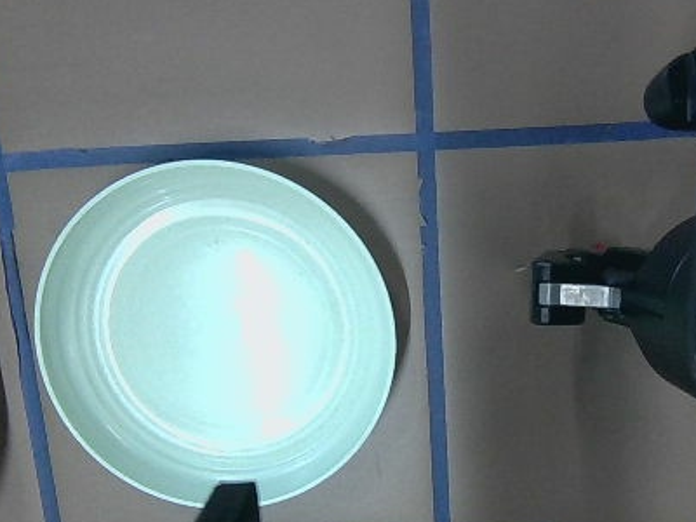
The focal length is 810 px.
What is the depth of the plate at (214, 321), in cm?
44.5
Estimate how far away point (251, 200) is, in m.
0.438
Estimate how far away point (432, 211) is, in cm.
45.1
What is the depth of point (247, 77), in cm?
43.6
